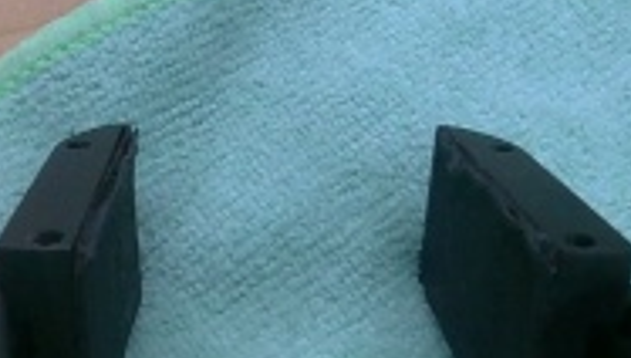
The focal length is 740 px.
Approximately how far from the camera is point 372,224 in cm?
10.2

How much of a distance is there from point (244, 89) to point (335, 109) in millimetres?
14

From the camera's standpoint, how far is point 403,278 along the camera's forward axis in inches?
3.93

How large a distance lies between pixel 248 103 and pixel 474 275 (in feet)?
0.140

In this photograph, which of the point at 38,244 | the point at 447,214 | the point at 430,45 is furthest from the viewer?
the point at 430,45

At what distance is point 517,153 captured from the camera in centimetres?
9.2

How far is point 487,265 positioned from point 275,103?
4.2 cm

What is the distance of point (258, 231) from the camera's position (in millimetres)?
99

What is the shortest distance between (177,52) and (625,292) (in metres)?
0.070

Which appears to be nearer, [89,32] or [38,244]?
[38,244]

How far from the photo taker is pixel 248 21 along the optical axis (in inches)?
4.61

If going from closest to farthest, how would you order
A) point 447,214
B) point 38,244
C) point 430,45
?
point 38,244 → point 447,214 → point 430,45

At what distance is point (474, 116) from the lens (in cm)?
11.3

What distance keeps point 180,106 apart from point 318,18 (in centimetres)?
2.8

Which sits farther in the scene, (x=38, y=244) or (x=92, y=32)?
(x=92, y=32)

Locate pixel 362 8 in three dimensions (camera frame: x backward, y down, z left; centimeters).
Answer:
(-12.3, -2.8, -0.7)

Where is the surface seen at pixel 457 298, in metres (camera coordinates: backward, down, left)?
(-0.091, 0.015, -0.017)

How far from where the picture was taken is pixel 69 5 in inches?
5.04

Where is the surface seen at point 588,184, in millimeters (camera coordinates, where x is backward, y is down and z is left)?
(-108, 1, -38)

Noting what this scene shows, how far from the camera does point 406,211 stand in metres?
0.104

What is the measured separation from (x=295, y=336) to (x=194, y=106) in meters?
0.037

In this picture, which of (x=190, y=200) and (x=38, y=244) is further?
(x=190, y=200)

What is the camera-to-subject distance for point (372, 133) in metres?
0.108
